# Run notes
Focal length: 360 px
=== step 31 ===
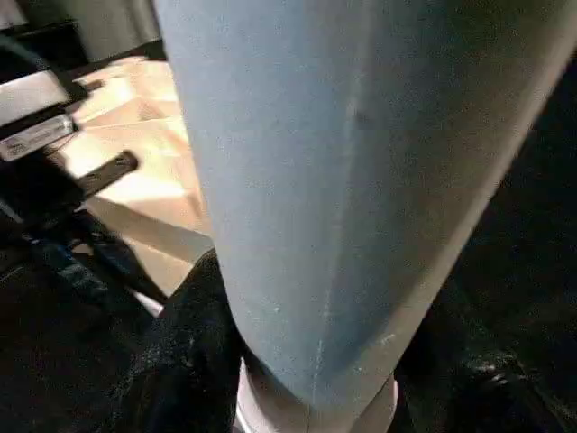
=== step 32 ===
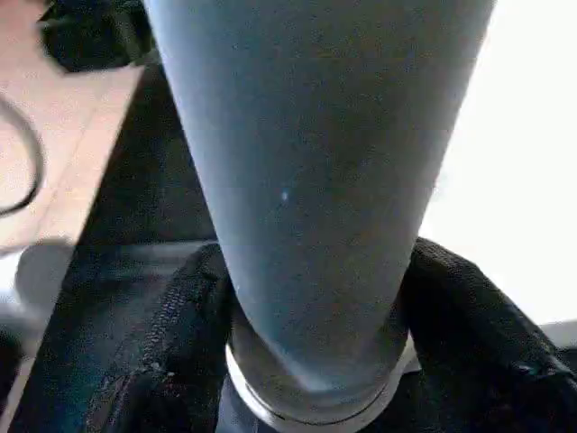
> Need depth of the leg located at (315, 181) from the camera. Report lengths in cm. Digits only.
4.7
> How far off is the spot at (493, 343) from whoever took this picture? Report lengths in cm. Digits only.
6.5
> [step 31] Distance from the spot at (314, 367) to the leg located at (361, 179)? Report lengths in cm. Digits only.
4.5
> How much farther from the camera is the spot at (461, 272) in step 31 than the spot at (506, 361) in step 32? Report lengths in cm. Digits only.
16.5
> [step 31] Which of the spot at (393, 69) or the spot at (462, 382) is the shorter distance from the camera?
spot at (393, 69)
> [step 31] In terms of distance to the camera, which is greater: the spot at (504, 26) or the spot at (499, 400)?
spot at (499, 400)
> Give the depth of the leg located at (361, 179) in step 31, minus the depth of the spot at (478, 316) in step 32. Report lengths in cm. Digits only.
-2.6
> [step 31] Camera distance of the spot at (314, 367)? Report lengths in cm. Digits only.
7.2
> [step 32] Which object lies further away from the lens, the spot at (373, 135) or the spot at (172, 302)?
spot at (172, 302)
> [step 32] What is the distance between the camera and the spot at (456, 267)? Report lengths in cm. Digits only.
8.0
